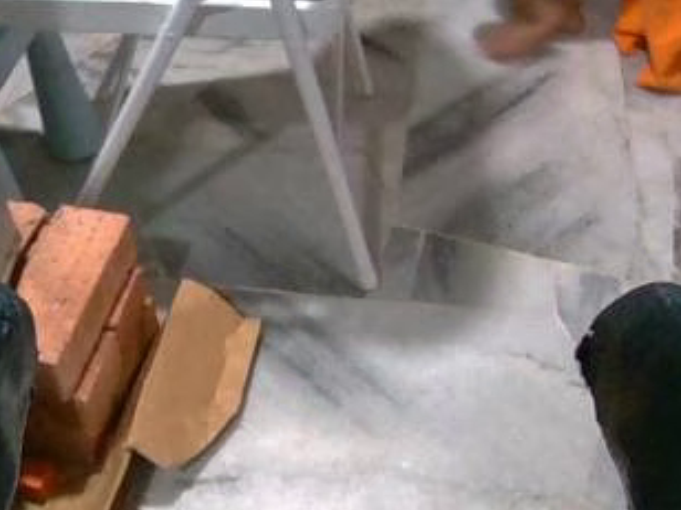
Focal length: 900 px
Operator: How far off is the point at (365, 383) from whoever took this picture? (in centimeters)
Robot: ~103.5 centimeters.
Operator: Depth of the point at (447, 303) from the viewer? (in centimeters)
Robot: ~112.1 centimeters.
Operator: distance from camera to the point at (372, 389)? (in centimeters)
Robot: ~103.0 centimeters.
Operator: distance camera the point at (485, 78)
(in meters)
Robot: ~1.441 meters.
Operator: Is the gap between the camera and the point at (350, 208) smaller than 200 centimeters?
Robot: Yes.
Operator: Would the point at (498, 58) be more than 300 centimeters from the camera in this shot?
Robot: No.
